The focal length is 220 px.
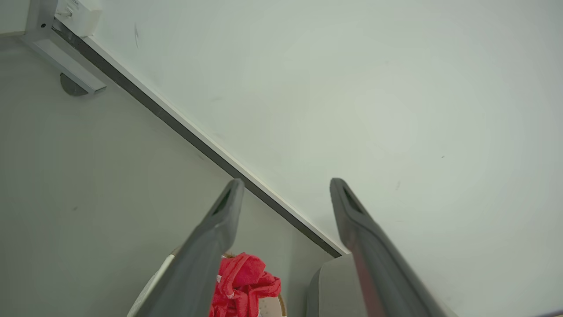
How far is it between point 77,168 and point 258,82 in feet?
1.59

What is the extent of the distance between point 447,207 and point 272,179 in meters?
0.65

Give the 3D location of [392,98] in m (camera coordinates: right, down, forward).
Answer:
(0.305, -0.191, 0.589)

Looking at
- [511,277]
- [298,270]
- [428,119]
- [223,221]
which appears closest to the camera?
[223,221]

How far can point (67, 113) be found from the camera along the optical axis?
1.637 ft

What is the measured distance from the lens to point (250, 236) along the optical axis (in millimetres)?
718

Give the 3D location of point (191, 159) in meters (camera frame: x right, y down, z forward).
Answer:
(-0.305, -0.029, 0.717)

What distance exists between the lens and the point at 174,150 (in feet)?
2.24

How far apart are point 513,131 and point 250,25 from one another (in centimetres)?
79.8

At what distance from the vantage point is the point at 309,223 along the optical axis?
2.952 ft

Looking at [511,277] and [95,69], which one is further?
[511,277]

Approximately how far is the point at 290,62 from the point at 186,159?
1.449ft

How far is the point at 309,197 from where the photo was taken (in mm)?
827

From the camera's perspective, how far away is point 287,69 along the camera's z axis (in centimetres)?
58.1

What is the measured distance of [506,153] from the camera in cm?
62.9

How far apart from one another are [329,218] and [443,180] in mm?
422

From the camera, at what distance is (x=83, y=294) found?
1.182 ft

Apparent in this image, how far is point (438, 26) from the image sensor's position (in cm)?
48.4

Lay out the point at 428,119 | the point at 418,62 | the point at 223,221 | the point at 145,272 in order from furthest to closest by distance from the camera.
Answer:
1. the point at 428,119
2. the point at 418,62
3. the point at 145,272
4. the point at 223,221

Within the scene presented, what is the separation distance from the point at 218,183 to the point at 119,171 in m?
0.29

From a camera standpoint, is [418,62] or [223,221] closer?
[223,221]

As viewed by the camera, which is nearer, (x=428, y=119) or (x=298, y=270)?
(x=428, y=119)

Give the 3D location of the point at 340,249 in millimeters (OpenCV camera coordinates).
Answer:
(260, 369, 957)
